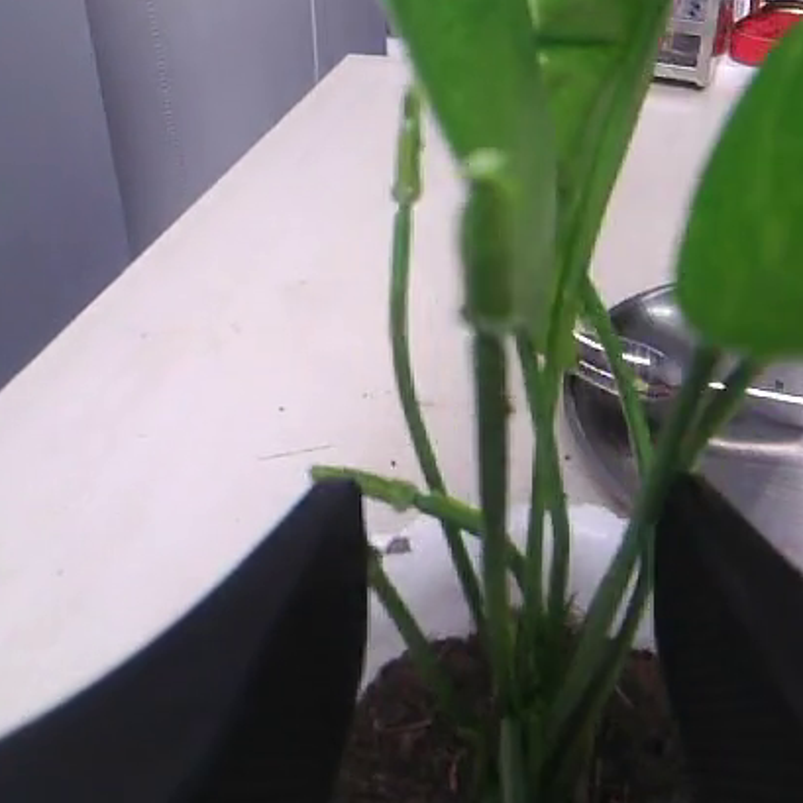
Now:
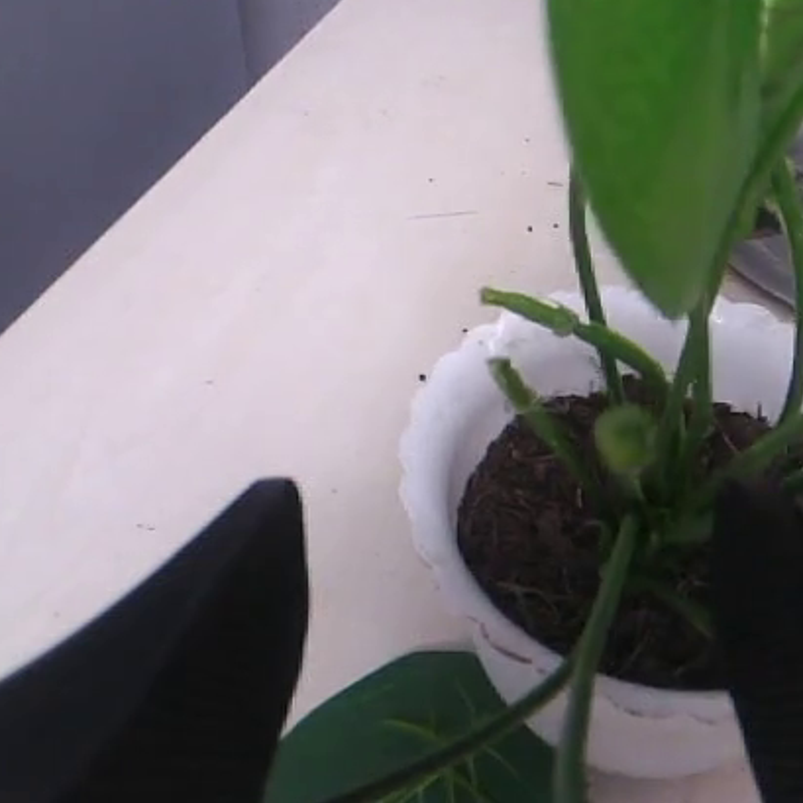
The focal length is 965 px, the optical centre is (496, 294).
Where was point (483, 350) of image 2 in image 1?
hidden
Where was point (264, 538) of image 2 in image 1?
on the gripper
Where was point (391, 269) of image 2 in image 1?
[228, 532]
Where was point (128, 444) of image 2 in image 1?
out of view
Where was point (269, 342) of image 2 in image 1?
[67, 650]
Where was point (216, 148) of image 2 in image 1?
[34, 385]
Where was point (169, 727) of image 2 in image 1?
on the gripper
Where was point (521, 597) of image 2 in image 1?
out of view
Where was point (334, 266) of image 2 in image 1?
[159, 532]
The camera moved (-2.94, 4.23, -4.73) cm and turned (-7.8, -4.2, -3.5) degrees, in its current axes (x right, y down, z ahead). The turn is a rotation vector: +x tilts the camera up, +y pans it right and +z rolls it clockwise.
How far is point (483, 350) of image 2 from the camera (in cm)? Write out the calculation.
Match in image 1: hidden, so can't triangulate
Depth by eye ~ 26.1 cm
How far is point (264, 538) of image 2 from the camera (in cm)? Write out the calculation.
Match in image 1: it moves with the camera, so can't triangulate
Depth by eye ~ 10.0 cm
